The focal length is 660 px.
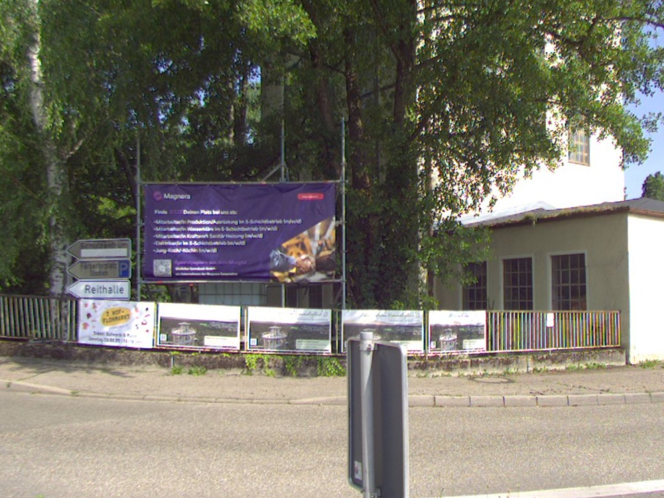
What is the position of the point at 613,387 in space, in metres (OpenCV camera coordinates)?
(4.40, 2.08, 9.98)

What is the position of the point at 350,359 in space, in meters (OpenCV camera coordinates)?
(0.32, 1.78, 10.96)

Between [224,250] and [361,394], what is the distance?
4081 millimetres

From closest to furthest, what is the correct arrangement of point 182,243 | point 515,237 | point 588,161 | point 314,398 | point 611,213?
point 314,398 < point 182,243 < point 611,213 < point 515,237 < point 588,161

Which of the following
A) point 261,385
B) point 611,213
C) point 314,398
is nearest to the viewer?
point 314,398

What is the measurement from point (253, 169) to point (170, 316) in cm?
708

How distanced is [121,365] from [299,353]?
3.05m

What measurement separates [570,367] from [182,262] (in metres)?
7.84

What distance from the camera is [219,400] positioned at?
8.91 metres

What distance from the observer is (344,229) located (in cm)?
1173

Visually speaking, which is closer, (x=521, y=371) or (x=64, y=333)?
(x=521, y=371)

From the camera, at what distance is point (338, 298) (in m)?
12.1

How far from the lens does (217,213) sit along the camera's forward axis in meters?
11.8

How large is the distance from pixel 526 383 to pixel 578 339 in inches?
223

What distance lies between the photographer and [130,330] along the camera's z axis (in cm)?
1142

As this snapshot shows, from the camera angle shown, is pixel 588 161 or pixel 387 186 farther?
pixel 588 161

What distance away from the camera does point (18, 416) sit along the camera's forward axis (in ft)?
25.0

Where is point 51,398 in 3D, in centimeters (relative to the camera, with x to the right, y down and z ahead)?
(-373, 192, 881)

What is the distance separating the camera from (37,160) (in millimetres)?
12933

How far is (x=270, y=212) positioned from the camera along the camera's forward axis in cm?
1178

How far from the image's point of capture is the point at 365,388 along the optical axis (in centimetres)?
942

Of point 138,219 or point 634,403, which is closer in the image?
point 634,403

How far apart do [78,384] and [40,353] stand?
2397 millimetres
